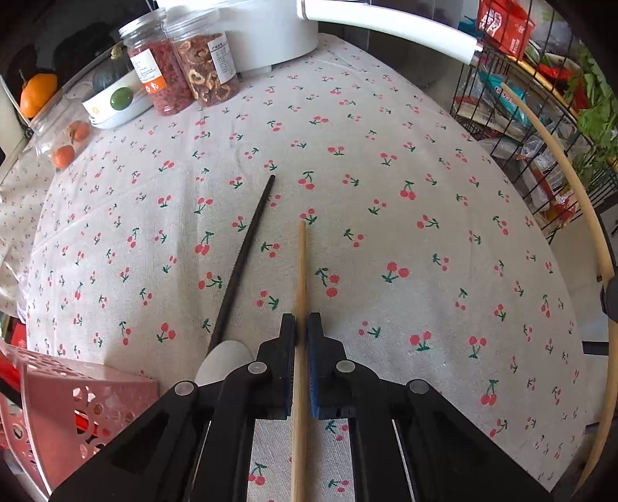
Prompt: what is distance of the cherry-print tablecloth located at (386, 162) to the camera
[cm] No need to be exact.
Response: 17 cm.

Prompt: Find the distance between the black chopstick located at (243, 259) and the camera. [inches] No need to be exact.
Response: 6 in.

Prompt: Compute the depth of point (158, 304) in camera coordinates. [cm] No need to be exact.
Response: 14 cm.

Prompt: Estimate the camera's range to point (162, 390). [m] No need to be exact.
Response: 0.12 m.

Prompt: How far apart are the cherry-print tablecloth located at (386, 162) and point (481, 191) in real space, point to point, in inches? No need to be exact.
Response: 3 in.

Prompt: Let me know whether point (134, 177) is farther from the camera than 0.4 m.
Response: No.

